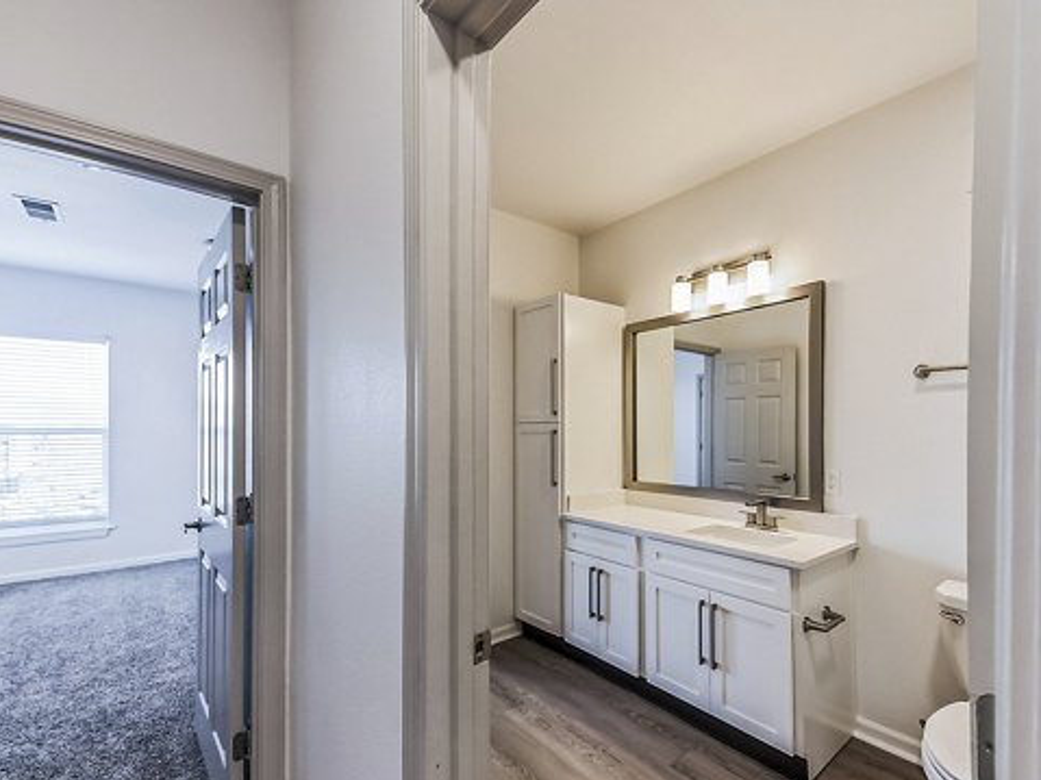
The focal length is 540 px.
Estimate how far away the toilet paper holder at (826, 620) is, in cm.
204.5
